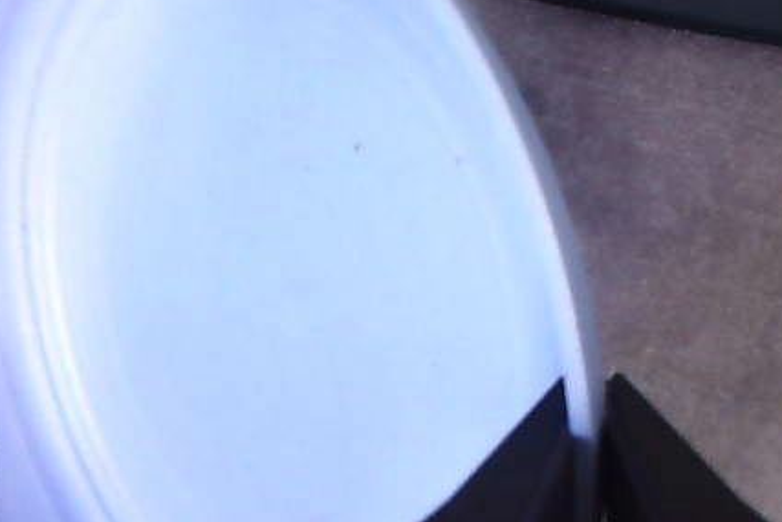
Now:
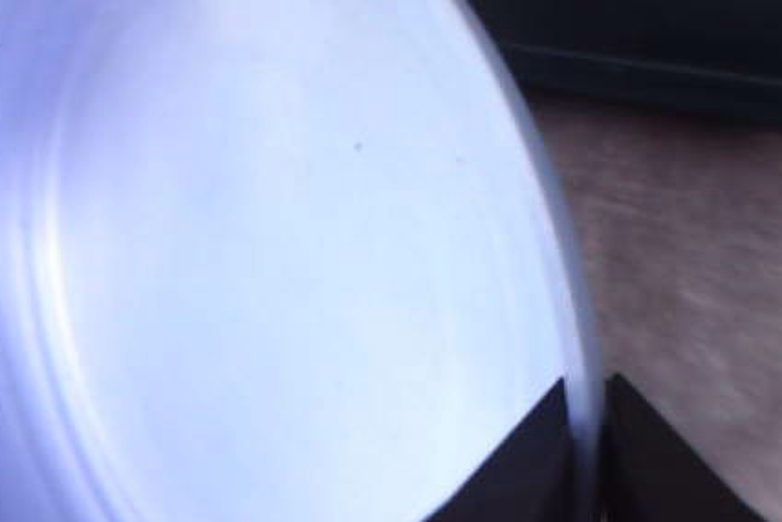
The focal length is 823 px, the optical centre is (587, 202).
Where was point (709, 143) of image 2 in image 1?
[664, 40]
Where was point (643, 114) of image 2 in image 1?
[617, 19]
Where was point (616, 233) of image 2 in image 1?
[587, 101]
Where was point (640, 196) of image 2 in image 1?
[609, 75]
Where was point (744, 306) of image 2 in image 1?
[679, 151]
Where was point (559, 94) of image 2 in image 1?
[553, 1]
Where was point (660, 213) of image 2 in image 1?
[623, 87]
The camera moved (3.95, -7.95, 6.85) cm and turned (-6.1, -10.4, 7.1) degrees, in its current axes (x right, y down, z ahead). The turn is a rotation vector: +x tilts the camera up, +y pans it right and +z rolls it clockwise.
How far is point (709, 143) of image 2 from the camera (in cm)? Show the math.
Same point in image 1: (664, 40)
Lens distortion: small
Without the rotation = (664, 40) rotated by (6.1, 10.4, -7.1) degrees = (795, -79)
Shift in y = -79 − 143 = -222 px
Pixels from centre = -79 − 202 = -281 px
Depth = (focal length × move down − pixels from centre × move ahead) ÷ shift = (823 × (-7.95) − (-281) × 6.85) ÷ (-222) = (-6542.85 − (-1924.85)) ÷ (-222) = -4618 ÷ (-222) = 20.8 cm
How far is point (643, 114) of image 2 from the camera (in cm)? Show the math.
Same point in image 1: (617, 19)
Lens distortion: small
Without the rotation = (617, 19) rotated by (6.1, 10.4, -7.1) degrees = (742, -93)
Shift in y = -93 − 114 = -207 px
Pixels from centre = -93 − 202 = -295 px
Depth = (focal length × move down − pixels from centre × move ahead) ÷ shift = (823 × (-7.95) − (-295) × 6.85) ÷ (-207) = (-6542.85 − (-2020.75)) ÷ (-207) = -4522.1 ÷ (-207) = 21.8 cm
